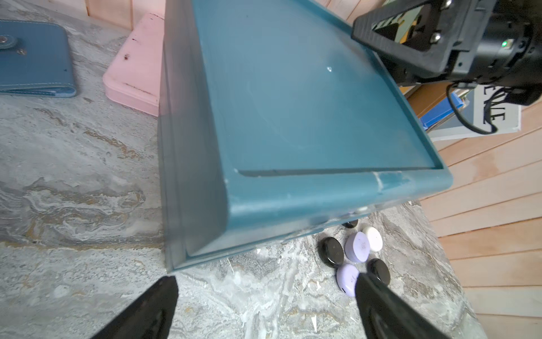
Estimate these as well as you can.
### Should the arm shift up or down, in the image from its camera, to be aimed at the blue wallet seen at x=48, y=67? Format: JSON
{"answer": "up"}

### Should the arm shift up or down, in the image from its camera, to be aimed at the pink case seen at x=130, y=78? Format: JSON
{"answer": "up"}

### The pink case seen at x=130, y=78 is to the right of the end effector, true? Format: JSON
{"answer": false}

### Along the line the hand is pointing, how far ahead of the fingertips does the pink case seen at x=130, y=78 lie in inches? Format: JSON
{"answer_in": 9.4}

